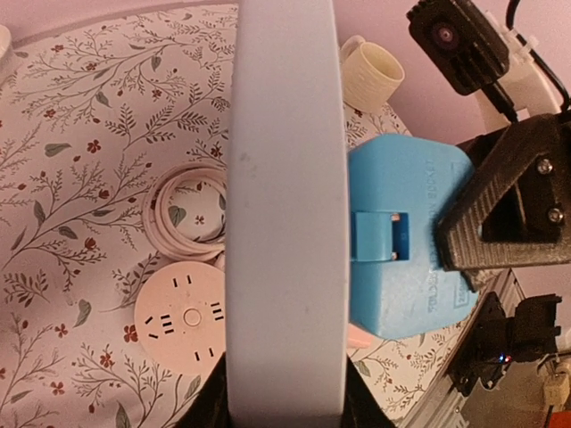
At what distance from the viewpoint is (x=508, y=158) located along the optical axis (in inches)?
3.53

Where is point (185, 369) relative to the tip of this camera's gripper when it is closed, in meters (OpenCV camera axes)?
(-0.081, 0.080, 0.125)

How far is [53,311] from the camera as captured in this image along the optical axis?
21.2 centimetres

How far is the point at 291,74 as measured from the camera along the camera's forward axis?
65 millimetres

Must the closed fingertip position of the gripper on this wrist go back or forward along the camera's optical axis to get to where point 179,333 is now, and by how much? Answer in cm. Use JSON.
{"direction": "forward", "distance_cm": 13.6}

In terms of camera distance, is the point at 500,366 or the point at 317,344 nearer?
the point at 317,344

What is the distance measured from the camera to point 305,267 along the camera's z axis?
6.0 centimetres

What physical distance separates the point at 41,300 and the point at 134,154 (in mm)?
181

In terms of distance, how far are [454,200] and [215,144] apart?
299mm

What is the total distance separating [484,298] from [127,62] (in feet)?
2.23

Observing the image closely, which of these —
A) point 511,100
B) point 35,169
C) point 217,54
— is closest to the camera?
point 511,100

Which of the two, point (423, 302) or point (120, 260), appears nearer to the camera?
point (423, 302)

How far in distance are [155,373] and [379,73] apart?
1.554 ft

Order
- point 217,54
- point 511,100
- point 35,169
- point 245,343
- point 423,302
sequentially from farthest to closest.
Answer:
point 217,54 → point 35,169 → point 511,100 → point 423,302 → point 245,343

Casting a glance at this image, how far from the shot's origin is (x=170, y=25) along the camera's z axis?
0.40 metres

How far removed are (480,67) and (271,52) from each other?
0.12m

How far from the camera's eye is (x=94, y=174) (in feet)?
0.90

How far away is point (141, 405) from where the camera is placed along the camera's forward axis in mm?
213

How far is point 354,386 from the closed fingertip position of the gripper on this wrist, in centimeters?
3.2

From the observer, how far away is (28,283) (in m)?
0.21

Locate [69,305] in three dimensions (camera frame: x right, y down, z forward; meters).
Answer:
(-0.195, 0.087, 0.221)

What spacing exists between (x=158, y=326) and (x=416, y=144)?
0.23 m

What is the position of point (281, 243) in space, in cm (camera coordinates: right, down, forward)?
(0.0, 0.7, 6.1)

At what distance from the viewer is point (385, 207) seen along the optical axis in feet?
0.28

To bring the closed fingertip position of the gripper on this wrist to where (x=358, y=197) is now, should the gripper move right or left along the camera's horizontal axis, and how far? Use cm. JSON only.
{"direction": "right", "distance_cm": 2.2}

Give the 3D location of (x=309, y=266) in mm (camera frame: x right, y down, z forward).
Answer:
(5, 11, 61)

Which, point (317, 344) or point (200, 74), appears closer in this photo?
point (317, 344)
